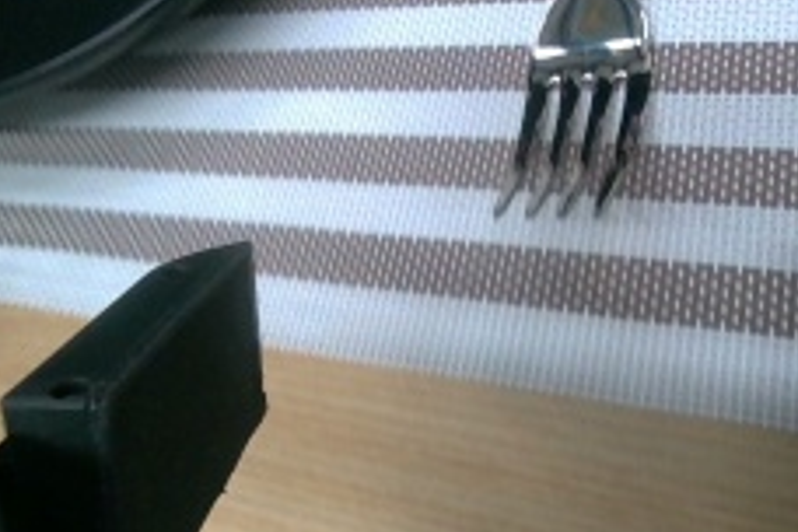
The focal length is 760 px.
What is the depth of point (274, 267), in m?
0.16
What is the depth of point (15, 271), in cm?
18.4
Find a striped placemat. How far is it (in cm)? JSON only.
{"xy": [295, 127], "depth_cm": 17.2}
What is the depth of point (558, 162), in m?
0.15
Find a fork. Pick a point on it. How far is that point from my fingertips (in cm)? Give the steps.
Where the fingertips would meet: pixel (537, 313), depth ≈ 11.2 cm
Fork: pixel (589, 68), depth ≈ 14.6 cm
Forward = object depth − fingertip depth = 14.6 − 11.2 = 3.4 cm
Right of the fingertips ≈ 1.3 cm
Down from the fingertips ≈ -4.5 cm
Distance = √(forward² + right² + down²) = √(3.4² + 1.3² + (-4.5)²) = 5.8 cm
